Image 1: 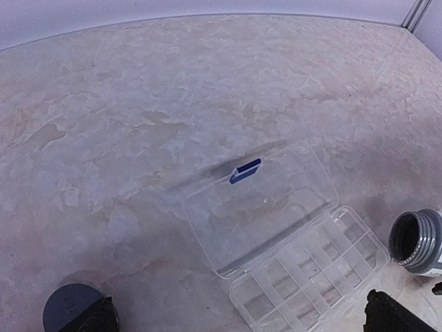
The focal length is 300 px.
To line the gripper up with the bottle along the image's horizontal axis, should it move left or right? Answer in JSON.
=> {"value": "right"}
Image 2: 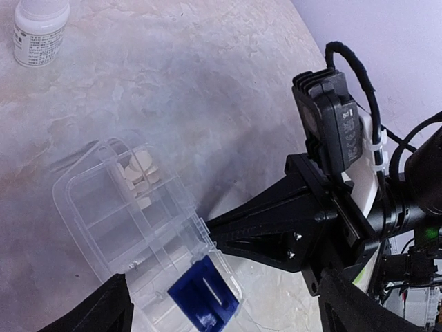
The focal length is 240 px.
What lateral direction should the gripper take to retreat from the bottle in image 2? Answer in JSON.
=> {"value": "right"}
